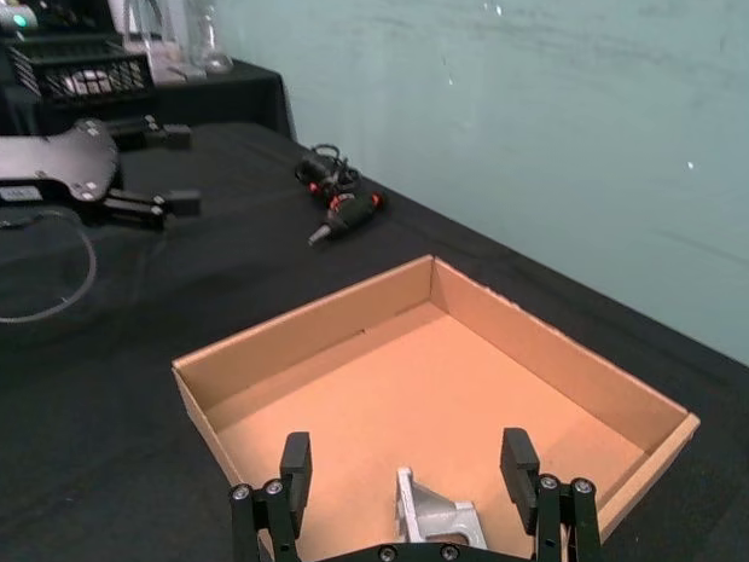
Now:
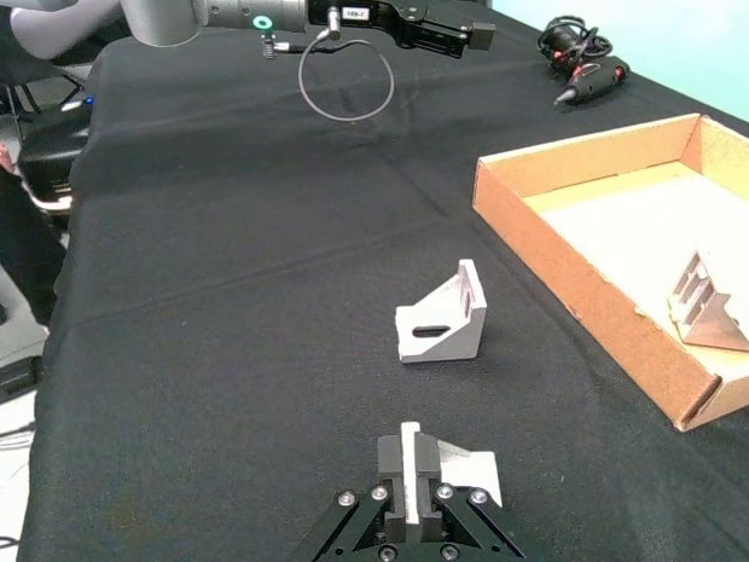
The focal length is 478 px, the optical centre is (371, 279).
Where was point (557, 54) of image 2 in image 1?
[313, 187]
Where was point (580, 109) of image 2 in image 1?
[339, 244]
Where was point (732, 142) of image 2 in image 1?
[463, 284]
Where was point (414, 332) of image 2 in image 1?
out of view
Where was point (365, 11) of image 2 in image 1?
[33, 189]
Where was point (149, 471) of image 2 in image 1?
out of view
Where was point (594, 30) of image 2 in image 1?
[345, 160]
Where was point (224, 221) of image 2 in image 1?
out of view
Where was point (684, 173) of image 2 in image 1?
[431, 316]
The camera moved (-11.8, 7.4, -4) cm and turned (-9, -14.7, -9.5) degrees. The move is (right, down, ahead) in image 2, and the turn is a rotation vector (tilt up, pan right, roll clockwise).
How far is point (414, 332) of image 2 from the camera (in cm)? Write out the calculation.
In image 1: out of view, so can't triangulate
Depth ≈ 26.4 cm
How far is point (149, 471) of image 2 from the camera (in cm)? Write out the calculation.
In image 1: out of view, so can't triangulate
Depth ≈ 21.2 cm
